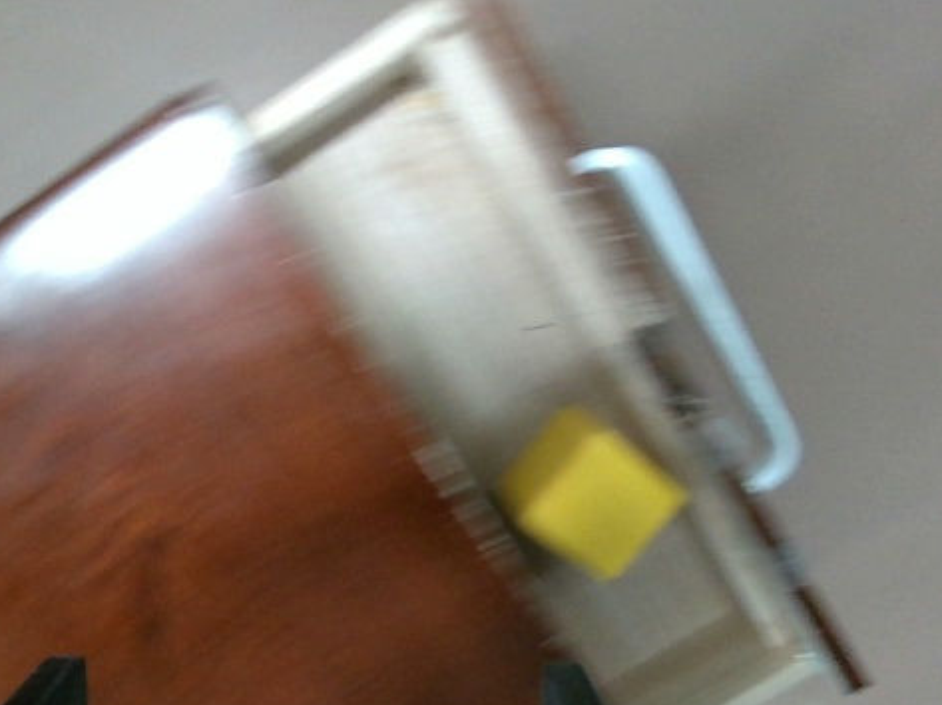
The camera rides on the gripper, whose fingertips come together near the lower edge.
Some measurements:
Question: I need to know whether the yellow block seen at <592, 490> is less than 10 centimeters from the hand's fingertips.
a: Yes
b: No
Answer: b

